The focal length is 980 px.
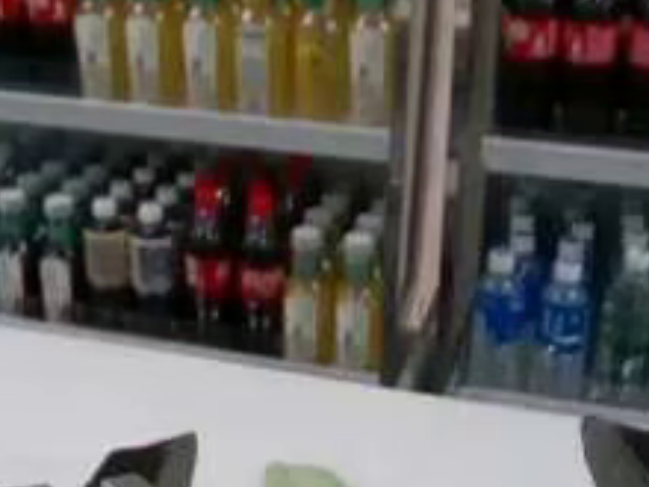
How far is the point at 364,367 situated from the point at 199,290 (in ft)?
0.802

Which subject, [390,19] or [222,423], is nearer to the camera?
[222,423]

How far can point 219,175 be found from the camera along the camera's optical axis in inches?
52.95

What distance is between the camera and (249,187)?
1341 mm

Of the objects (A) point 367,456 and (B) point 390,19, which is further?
(B) point 390,19

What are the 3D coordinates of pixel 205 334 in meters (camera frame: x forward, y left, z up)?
(1.342, 0.161, -0.124)

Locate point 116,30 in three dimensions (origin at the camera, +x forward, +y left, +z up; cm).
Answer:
(124.3, 26.1, 26.8)

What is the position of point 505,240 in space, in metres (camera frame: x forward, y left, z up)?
(1.293, -0.242, 0.004)

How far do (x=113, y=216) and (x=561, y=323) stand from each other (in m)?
0.606

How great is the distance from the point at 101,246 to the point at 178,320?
5.67 inches

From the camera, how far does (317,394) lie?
0.486 meters

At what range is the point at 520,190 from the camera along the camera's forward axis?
1367 mm

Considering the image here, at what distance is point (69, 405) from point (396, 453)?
0.160 meters

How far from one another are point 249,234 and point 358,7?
0.322 metres

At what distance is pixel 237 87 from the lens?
122.6 cm

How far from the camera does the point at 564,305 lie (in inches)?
46.78

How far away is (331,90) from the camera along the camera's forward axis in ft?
3.933

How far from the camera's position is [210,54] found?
3.994ft

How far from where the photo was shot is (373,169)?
4.622ft

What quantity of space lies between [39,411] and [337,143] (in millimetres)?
751
